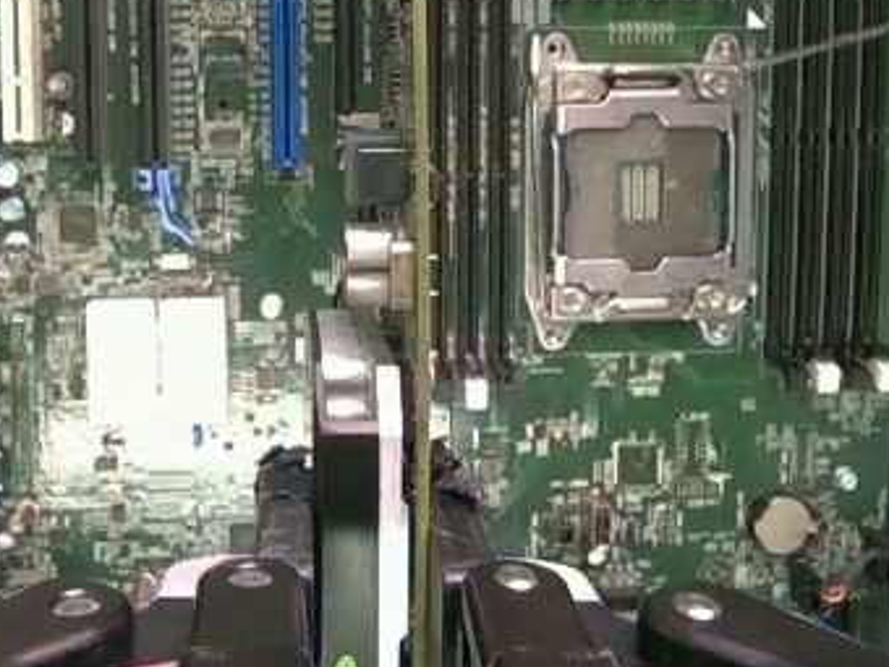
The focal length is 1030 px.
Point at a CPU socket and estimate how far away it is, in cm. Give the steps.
Position in the image: (639, 150)
Edge pixels: (637, 64), (637, 320)
Span in the image = 320 - 64 = 256 px
Actual span ~ 8.3 cm
Depth = focal length * actual span / span in the image = 1030 * 8.3 / 256 = 33.4 cm
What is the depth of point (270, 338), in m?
0.335
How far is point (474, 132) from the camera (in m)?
0.332
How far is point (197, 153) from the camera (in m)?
0.330
